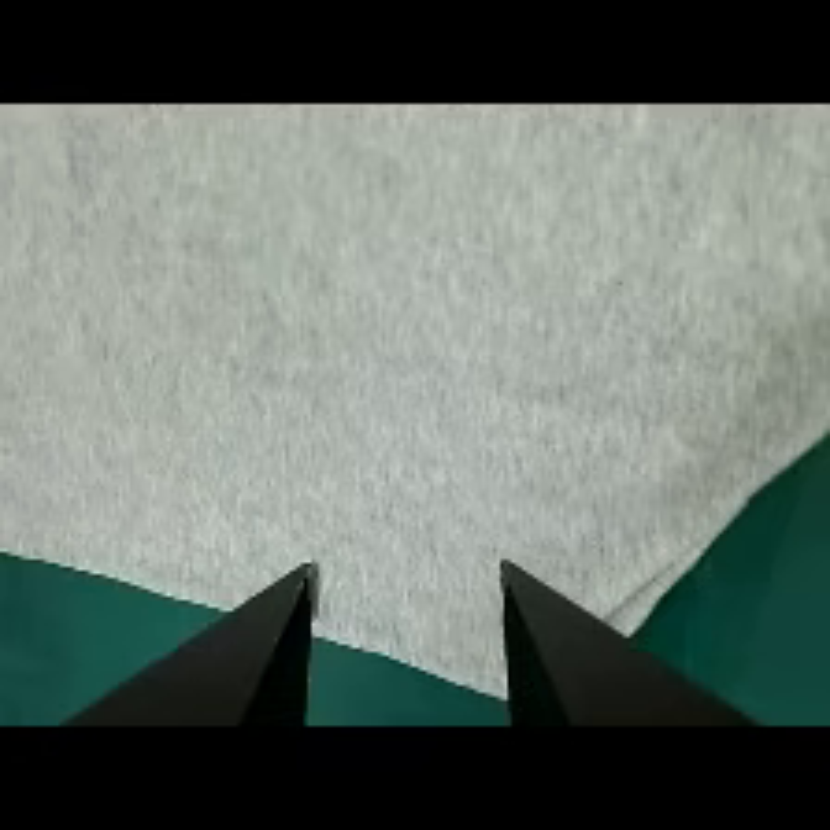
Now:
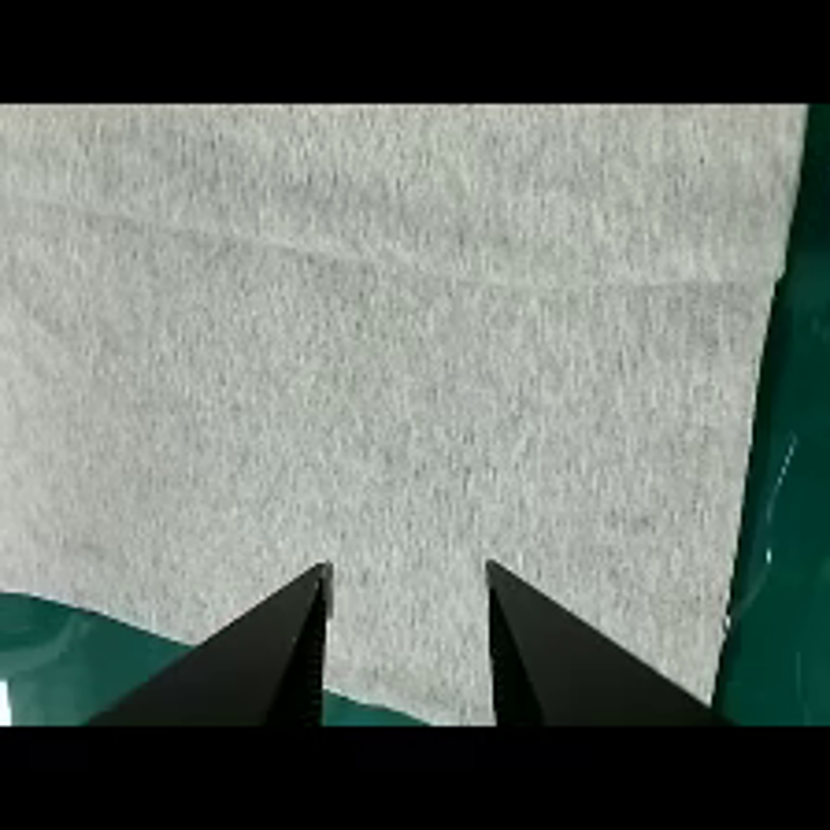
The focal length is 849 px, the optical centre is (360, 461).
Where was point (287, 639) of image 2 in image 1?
on the gripper
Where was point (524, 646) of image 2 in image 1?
on the gripper
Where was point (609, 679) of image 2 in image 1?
on the gripper
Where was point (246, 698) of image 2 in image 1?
on the gripper
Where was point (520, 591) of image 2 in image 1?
on the gripper
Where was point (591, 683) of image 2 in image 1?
on the gripper
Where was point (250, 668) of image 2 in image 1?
on the gripper
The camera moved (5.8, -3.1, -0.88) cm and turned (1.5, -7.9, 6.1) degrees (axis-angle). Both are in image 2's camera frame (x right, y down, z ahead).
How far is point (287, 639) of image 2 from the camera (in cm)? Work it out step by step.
Match in image 1: it moves with the camera, so can't triangulate
Depth ≈ 13.0 cm
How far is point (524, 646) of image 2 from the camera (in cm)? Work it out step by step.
Match in image 1: it moves with the camera, so can't triangulate
Depth ≈ 13.5 cm
